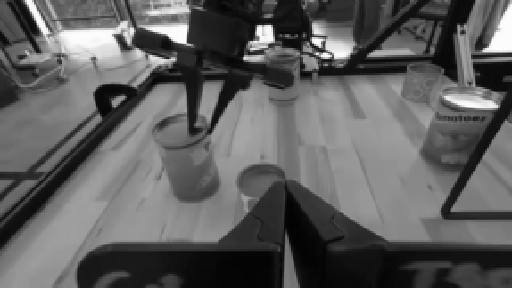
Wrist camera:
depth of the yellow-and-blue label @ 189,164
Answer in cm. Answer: It's about 31.1 cm away.
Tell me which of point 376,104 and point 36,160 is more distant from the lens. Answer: The farther one is point 36,160.
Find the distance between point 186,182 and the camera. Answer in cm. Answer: Approximately 32.5 cm.
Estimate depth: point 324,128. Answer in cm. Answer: About 46.5 cm.
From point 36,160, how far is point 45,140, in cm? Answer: Somewhere around 25.9 cm.
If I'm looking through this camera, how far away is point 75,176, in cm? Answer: I'd say 40.2 cm.
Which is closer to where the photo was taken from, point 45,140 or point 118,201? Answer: The nearer one is point 118,201.
